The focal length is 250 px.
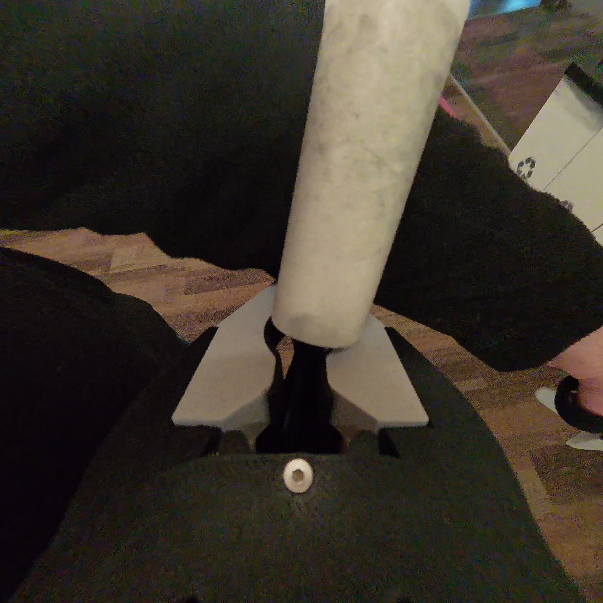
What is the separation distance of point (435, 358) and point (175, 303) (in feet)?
4.73

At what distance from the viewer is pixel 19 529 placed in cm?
8.2

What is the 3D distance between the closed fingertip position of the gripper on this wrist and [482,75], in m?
3.16

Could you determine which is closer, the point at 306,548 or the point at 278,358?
the point at 306,548

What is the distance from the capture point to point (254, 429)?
7.1 cm

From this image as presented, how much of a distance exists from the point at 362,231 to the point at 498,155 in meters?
0.10

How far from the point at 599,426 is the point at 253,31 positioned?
0.31m

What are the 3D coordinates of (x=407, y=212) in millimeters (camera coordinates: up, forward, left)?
(38, 106, -44)

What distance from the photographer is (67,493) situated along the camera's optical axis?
3.73 inches

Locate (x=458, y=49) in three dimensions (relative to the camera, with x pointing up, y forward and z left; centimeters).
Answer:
(233.4, 234.6, -145.2)

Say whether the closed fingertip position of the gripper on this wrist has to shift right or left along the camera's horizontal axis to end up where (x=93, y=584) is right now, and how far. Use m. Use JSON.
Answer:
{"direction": "left", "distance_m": 0.031}

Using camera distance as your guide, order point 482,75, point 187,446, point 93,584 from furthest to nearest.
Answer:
point 482,75 > point 187,446 > point 93,584

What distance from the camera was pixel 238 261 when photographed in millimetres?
132

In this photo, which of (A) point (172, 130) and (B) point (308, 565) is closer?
(B) point (308, 565)

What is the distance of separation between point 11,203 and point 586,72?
1451 millimetres

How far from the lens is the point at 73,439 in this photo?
0.10 metres

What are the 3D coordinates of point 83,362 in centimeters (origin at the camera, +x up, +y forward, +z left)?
(-4.0, 16.4, 14.2)

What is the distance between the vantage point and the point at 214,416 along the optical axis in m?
0.06

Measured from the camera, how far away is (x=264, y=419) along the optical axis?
0.07m

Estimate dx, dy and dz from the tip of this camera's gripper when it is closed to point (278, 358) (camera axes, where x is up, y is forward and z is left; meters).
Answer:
(-0.033, -0.072, 0.008)

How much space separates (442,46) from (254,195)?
0.07 m

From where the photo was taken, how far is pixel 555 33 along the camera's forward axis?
2.30 m

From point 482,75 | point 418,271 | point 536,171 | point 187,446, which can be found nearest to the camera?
point 187,446

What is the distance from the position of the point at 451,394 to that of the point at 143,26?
0.13 meters

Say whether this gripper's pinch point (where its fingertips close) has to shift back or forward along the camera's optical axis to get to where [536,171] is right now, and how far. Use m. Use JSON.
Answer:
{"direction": "forward", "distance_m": 0.894}

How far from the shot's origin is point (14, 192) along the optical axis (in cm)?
8.3

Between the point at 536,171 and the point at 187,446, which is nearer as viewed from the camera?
the point at 187,446
